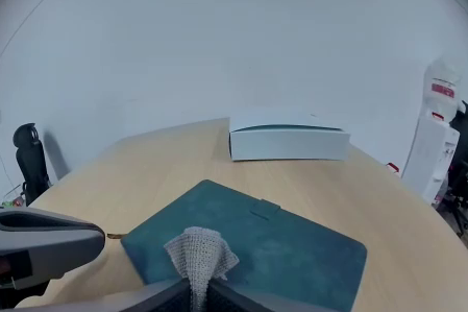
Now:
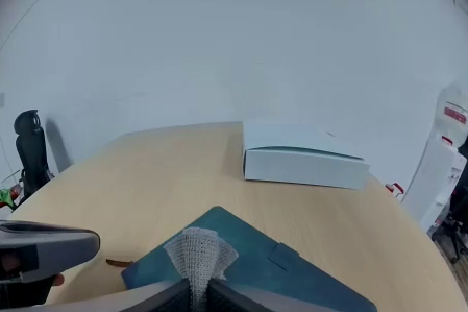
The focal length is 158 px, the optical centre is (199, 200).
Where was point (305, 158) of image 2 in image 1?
[286, 133]
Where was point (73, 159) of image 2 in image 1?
[71, 167]
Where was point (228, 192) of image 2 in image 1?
[217, 172]
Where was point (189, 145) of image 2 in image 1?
[181, 141]
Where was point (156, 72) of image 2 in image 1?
[147, 78]
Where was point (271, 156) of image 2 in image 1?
[254, 135]
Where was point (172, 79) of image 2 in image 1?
[162, 83]
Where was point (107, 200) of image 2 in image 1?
[107, 192]
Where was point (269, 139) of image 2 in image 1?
[252, 122]
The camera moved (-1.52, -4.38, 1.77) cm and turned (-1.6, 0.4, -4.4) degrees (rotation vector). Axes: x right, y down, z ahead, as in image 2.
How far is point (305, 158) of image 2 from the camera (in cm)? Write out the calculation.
Same point in image 1: (286, 133)
Lens distortion: too large to triangulate
Estimated depth ~ 23.5 cm
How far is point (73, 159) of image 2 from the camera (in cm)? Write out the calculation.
Same point in image 1: (71, 167)
Lens distortion: too large to triangulate
Estimated depth ~ 124.9 cm
